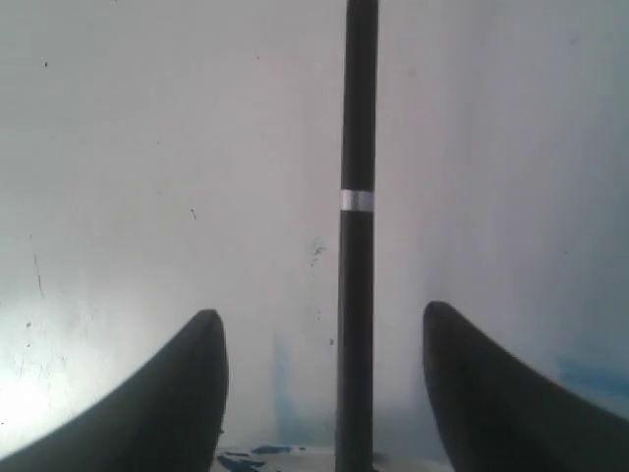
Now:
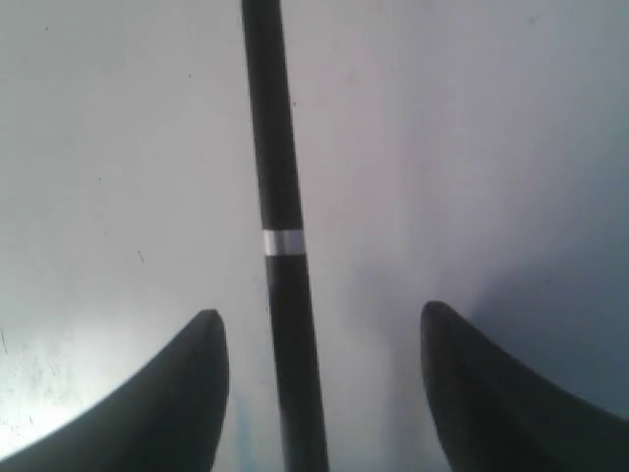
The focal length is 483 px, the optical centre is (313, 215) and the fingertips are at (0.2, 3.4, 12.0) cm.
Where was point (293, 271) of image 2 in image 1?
[362, 225]
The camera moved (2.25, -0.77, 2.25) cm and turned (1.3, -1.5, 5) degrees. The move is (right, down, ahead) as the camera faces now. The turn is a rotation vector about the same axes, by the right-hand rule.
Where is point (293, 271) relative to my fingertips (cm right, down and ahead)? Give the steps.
Match in image 1: (362, 225)
Lens distortion: small
Corrected for the turn = (362, 225) rotated by (-1.3, 1.5, -5) degrees = (376, 231)
Shift in x = 376 - 293 = 83 px
Pixels from centre = 376 - 313 = 63 px
Depth = (focal length * move right - pixels from centre * move ahead) / shift = (483 * 2.25 - 63 * 2.25) / 83 = (1086.75 - 141.75) / 83 = 945 / 83 = 11.4 cm
Right of the camera = (x - centre x) * depth / focal length = (293 - 313) * 11.4 / 483 = -0.5 cm
Down from the camera = (y - centre y) * depth / focal length = (271 - 215) * 11.4 / 483 = 1.3 cm
Offset = (right, down, depth) - fingertips = (-0.5, 1.3, 11.4) - (0.2, 3.4, 12.0) = (-0.7, -2.1, -0.6) cm
Between the fingers? no
